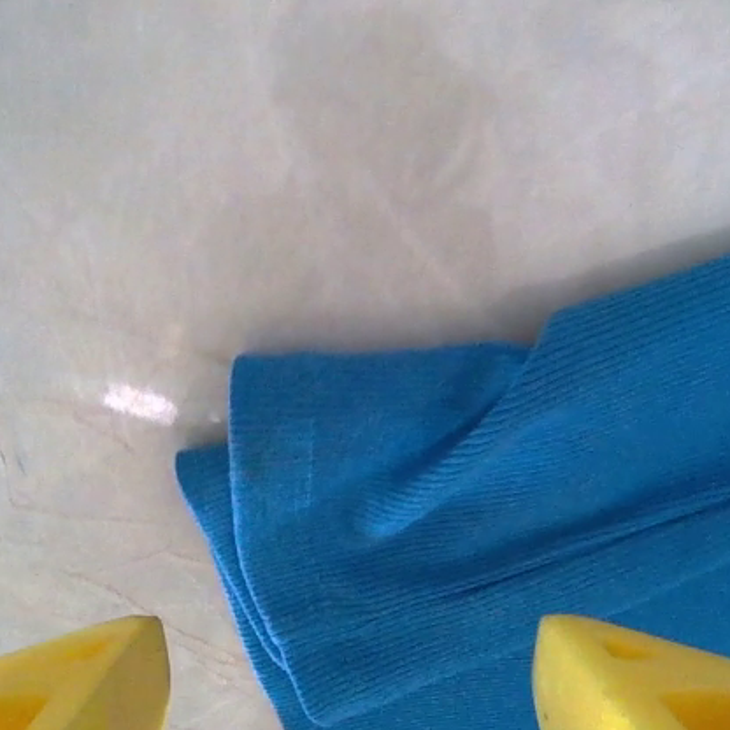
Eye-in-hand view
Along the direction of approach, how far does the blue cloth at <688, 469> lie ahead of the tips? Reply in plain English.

Moving straight along its axis, the tool tip reaches the level of the blue cloth at <688, 469> after 2.5 inches.

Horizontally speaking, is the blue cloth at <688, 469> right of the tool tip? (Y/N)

Y

